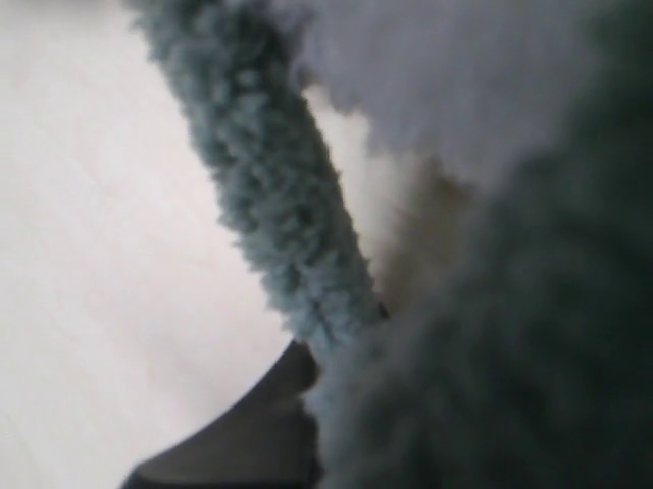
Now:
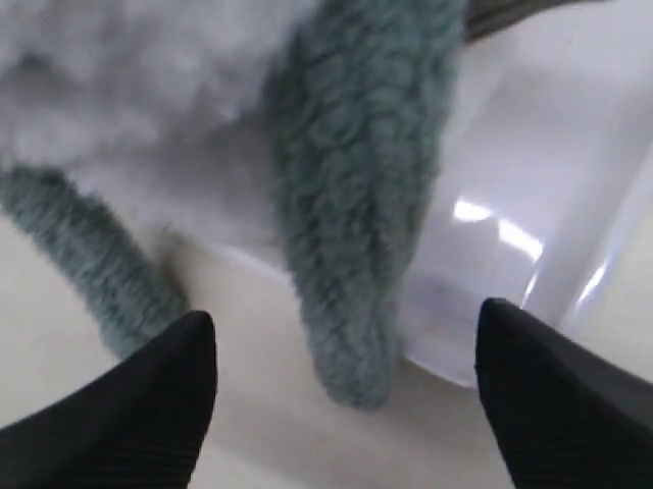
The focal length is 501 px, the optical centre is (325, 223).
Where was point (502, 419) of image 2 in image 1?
on the gripper
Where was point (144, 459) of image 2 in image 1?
on the gripper
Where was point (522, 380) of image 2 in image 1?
on the gripper
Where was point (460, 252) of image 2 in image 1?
out of view
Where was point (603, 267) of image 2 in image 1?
out of view
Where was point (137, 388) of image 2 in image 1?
on the gripper
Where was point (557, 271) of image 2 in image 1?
out of view
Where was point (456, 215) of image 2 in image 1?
out of view
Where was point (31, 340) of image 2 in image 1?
[134, 238]
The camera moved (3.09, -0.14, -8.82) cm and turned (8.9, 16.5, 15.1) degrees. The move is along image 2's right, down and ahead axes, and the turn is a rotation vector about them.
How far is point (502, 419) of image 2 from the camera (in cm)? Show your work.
Same point in image 1: it moves with the camera, so can't triangulate
Estimated depth ≈ 10.6 cm
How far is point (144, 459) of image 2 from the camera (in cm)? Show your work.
Same point in image 1: it moves with the camera, so can't triangulate
Estimated depth ≈ 8.1 cm
